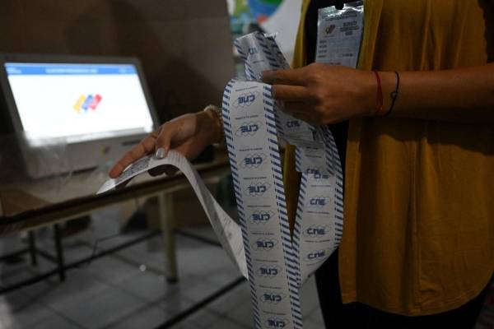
As the crow flies, the screen displaying ballot at pixel (78, 100) to the metal table leg at pixel (168, 235) is thirty-two inches.
Comparing how far the red string bracelet at pixel (379, 94) and the screen displaying ballot are from the camera, the nearer is the red string bracelet.
